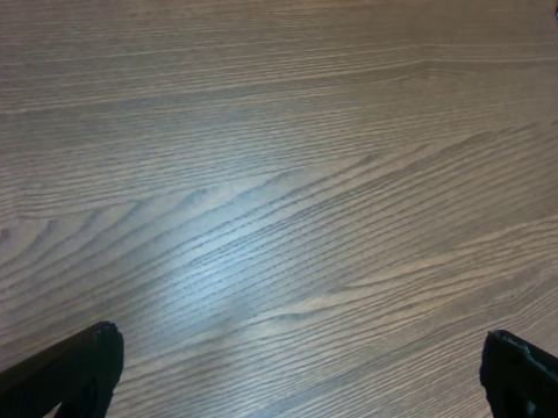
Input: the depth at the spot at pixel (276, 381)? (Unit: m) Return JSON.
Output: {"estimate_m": 0.32}
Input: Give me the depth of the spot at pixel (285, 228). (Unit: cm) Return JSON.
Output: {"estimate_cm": 35}
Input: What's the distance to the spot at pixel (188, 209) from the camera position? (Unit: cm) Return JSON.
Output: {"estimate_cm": 33}
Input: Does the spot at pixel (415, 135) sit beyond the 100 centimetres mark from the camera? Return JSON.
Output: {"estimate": false}
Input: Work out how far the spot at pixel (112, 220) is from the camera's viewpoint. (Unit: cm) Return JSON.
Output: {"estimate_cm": 31}
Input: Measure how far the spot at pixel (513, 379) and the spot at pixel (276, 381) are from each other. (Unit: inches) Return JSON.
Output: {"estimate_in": 11}
